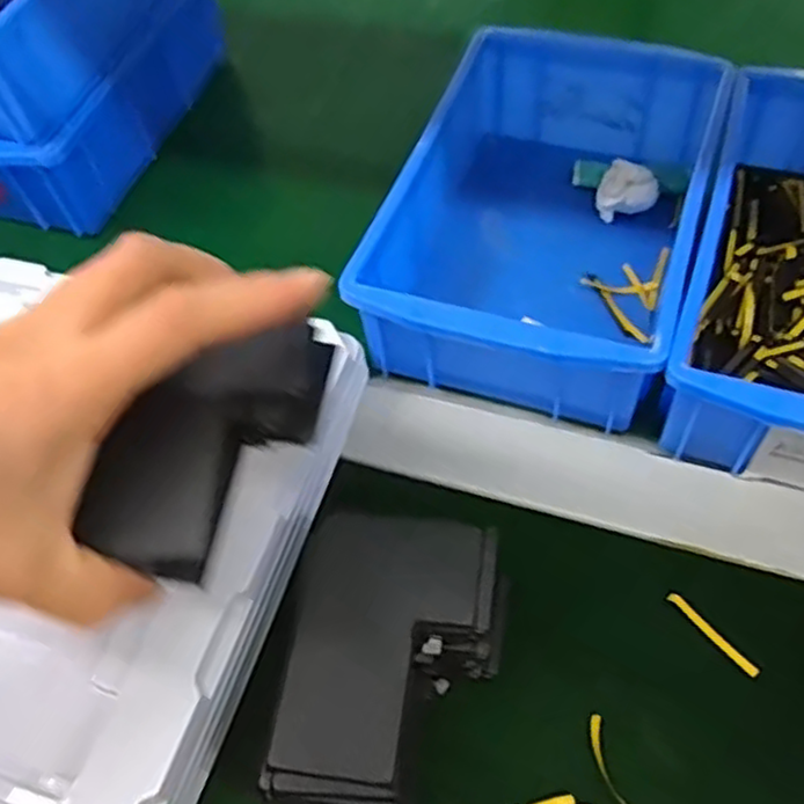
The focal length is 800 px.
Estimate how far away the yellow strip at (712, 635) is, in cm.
29.6
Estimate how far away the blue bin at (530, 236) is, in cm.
38.8
